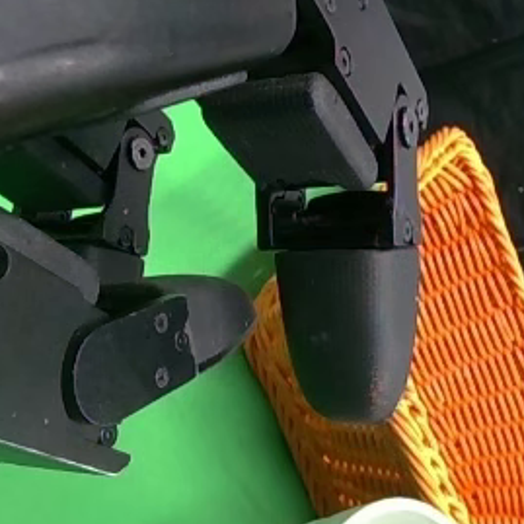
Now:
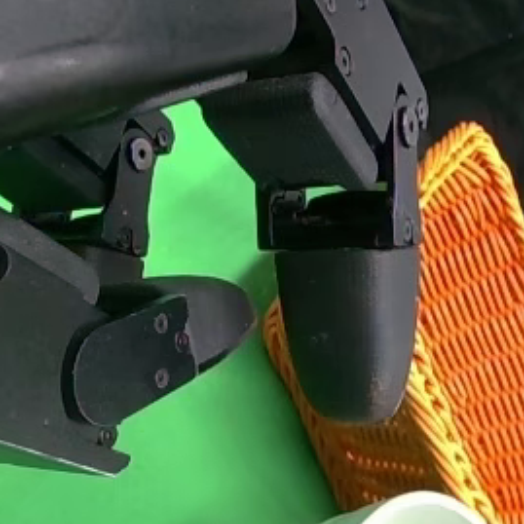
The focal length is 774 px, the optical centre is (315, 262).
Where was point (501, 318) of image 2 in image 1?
[480, 323]
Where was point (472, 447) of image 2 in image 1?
[448, 451]
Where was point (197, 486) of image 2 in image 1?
[172, 488]
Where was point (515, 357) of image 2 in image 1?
[492, 362]
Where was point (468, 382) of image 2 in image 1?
[446, 387]
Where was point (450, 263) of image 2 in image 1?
[431, 268]
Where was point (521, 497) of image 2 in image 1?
[496, 501]
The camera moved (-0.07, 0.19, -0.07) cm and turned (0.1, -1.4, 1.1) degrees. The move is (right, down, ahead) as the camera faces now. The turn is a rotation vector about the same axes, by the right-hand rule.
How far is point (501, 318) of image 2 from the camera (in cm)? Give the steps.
Match in image 1: (480, 323)
Lens distortion: small
With the camera's turn undone = (480, 323) rotated by (-0.1, 1.4, -1.1) degrees = (501, 321)
Shift in y = 321 - 318 = 3 px, too small to triangulate
Estimated depth ≈ 45.4 cm
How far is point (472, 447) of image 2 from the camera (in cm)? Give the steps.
Match in image 1: (448, 451)
Lens distortion: small
With the camera's turn undone = (448, 451) rotated by (-0.1, 1.4, -1.1) degrees = (471, 451)
Shift in y = 451 - 447 = 4 px, too small to triangulate
Estimated depth ≈ 46.7 cm
